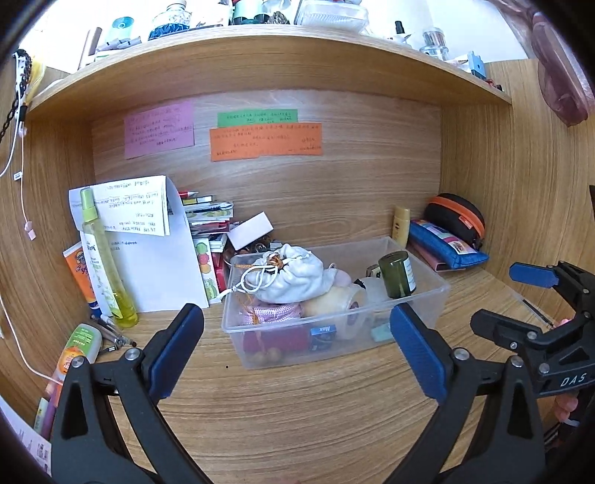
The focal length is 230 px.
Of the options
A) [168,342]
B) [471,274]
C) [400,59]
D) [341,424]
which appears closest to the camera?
[168,342]

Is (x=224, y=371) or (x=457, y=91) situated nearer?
(x=224, y=371)

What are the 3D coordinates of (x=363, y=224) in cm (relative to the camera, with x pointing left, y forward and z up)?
(-14.7, 49.1, 3.9)

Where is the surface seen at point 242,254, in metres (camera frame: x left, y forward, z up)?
(0.088, 0.363, -0.020)

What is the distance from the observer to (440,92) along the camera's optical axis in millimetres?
300

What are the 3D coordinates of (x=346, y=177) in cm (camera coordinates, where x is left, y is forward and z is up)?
(-9.8, 44.4, 13.1)

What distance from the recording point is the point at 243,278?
0.755 ft

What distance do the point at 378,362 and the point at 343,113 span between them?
424 mm

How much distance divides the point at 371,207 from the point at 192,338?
18.09 inches

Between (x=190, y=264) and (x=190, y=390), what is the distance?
17.7 cm

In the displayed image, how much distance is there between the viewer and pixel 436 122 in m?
0.43

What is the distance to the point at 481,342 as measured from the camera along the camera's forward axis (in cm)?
21.4

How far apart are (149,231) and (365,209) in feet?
1.35

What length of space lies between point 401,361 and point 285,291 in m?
0.16

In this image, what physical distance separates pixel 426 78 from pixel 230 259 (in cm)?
43.9

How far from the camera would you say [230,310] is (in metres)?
0.23

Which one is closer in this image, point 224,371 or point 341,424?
point 341,424

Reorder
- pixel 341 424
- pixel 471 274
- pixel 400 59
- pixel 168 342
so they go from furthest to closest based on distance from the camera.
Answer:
pixel 471 274, pixel 400 59, pixel 341 424, pixel 168 342

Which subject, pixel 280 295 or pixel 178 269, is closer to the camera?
pixel 280 295

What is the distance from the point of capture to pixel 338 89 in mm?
370

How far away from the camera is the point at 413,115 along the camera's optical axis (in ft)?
1.37

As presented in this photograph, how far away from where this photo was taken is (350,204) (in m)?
0.47

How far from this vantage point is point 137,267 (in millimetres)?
288
